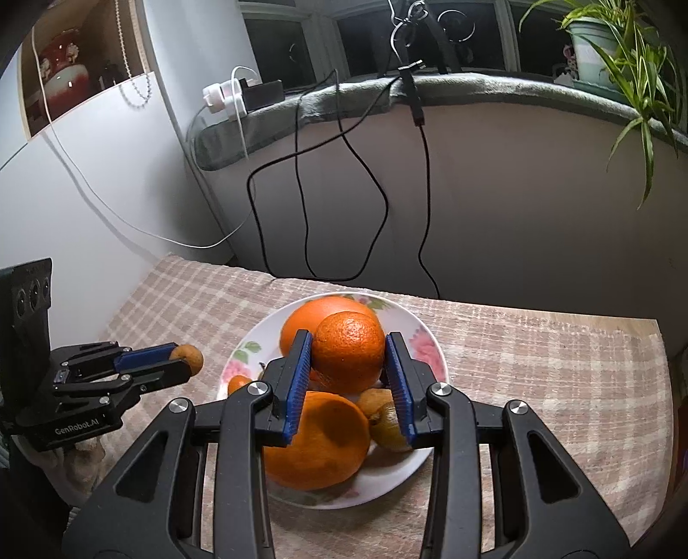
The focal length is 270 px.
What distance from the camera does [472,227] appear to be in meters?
0.32

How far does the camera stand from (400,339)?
0.11 metres

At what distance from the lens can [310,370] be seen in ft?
0.37

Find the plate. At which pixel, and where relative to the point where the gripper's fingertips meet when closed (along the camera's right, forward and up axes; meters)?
(412,318), offset (0.051, 0.071, 0.000)

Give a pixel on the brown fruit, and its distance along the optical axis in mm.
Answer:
[191, 359], 156 mm

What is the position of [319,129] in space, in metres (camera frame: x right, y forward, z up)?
(-0.036, 0.312, 0.188)

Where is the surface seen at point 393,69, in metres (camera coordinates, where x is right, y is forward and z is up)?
(0.189, 0.822, 0.816)

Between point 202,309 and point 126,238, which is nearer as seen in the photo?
point 202,309

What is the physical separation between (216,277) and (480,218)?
37.8cm

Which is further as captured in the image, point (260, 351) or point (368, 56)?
point (368, 56)

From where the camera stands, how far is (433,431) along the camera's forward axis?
0.204 feet

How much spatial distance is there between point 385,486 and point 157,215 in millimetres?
581

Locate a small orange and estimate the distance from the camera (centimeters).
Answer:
(348, 351), 10.6 centimeters

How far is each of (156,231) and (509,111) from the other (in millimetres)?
625

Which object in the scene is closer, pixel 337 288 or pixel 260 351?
pixel 260 351

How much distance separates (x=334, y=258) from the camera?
1.586 ft

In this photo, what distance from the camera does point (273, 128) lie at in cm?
34.2

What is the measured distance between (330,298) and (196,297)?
25.3 centimetres

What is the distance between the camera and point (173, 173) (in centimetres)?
45.4

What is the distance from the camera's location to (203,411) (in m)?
0.07
